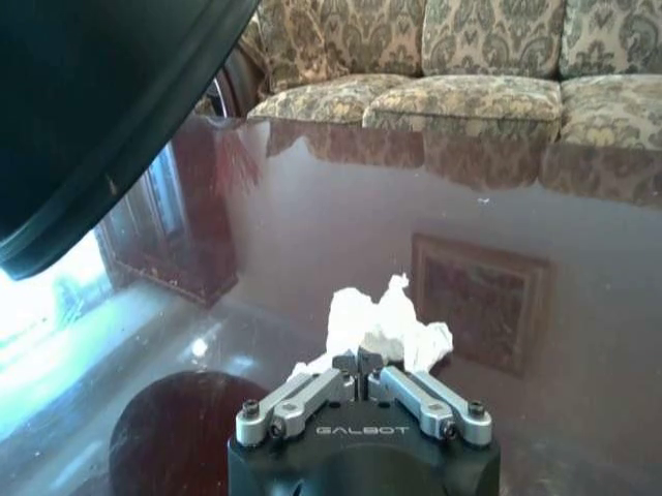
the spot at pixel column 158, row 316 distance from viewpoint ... 32.3 centimeters.
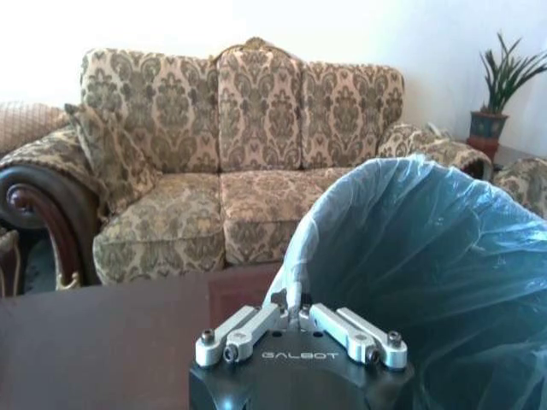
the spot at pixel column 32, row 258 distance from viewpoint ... 120.6 centimeters.
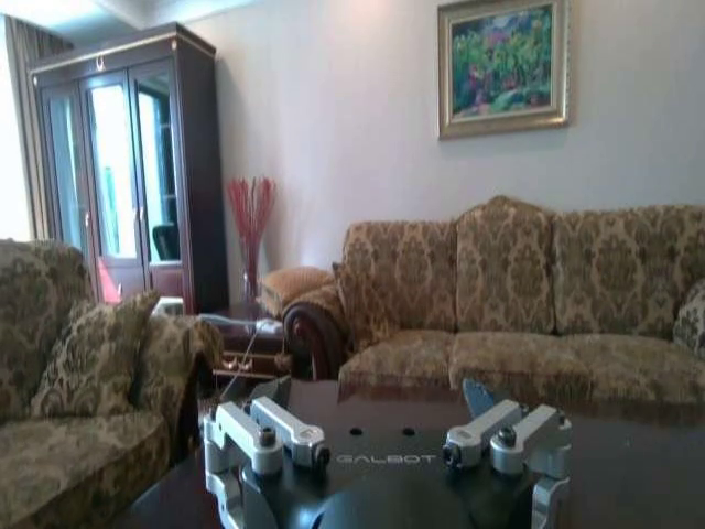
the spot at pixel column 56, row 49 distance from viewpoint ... 325.8 centimeters.
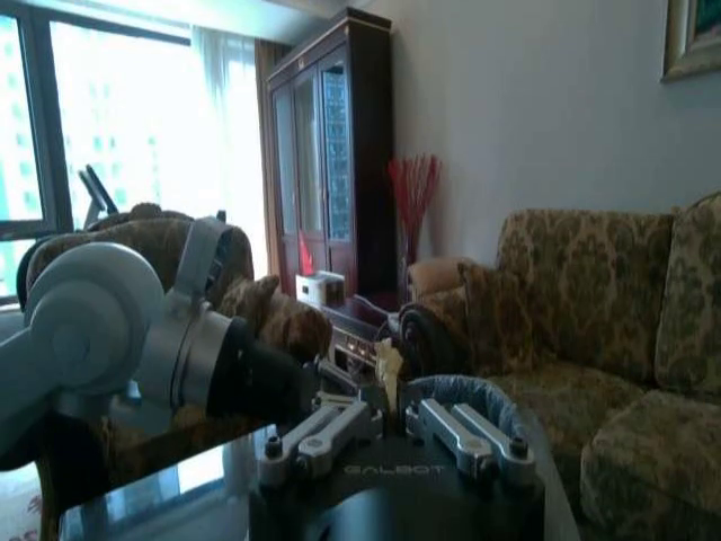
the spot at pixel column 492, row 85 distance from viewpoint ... 228.1 centimeters.
